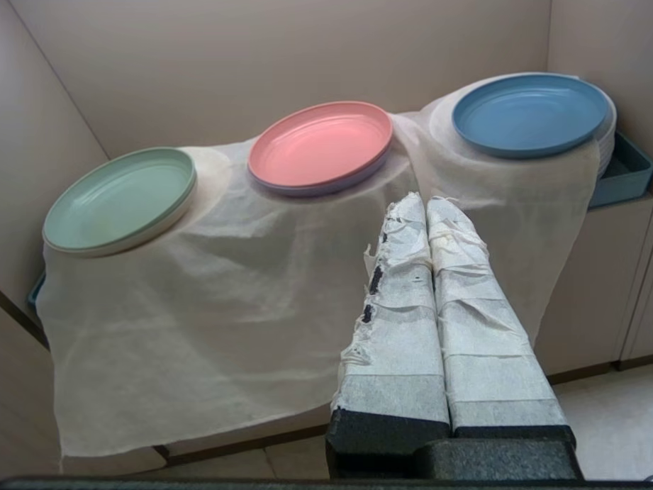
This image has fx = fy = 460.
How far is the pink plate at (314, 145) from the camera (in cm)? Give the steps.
Physical size ≈ 19.7 cm
Opposite edges: (248, 164), (392, 124)
Apparent size = √((392 − 248)² + (164 − 124)²) = 149 px
Distance from the camera = focal length × physical size / apparent size = 460 × 19.7 / 149 = 60.8 cm
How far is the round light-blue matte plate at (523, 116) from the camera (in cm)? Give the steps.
Physical size ≈ 19.5 cm
Opposite edges: (453, 124), (608, 108)
Apparent size = √((608 − 453)² + (124 − 108)²) = 156 px
Distance from the camera = focal length × physical size / apparent size = 460 × 19.5 / 156 = 57.5 cm
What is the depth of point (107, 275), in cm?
54.0
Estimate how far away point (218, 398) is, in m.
0.545
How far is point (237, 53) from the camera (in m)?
0.744
